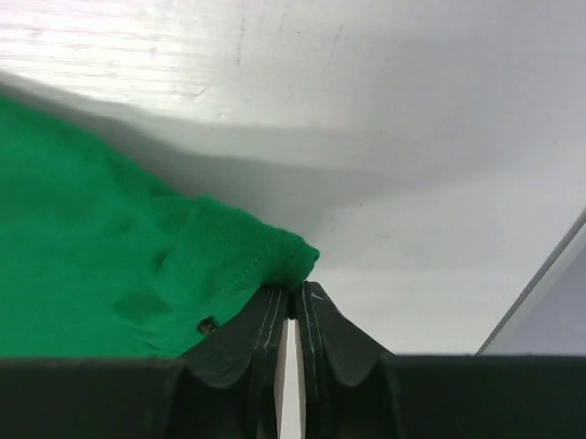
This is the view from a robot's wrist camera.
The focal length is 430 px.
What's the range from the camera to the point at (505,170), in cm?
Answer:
17 cm
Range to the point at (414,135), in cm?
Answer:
15 cm
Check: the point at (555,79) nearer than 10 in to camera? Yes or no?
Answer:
yes
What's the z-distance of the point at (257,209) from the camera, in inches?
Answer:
7 in
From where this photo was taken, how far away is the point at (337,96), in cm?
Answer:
14 cm
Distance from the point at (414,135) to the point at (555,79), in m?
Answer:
0.05 m
